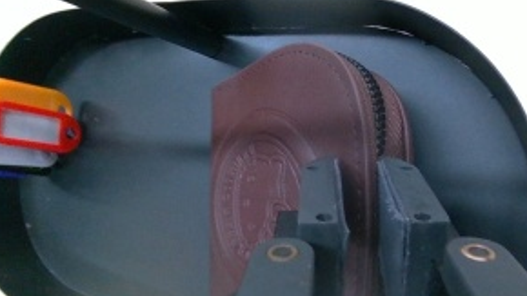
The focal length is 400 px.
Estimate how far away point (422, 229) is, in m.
0.074
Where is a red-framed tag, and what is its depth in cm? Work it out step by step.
Location: (20, 126)
Endpoints: (27, 146), (34, 108)
Size in pixels = √((34 - 27)² + (146 - 108)²) = 39 px
Real size ≈ 1.9 cm
Depth = focal length × real size / size in pixels = 400 × 1.9 / 39 = 19.5 cm
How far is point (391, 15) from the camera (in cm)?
13.9
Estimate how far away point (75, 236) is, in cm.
22.7
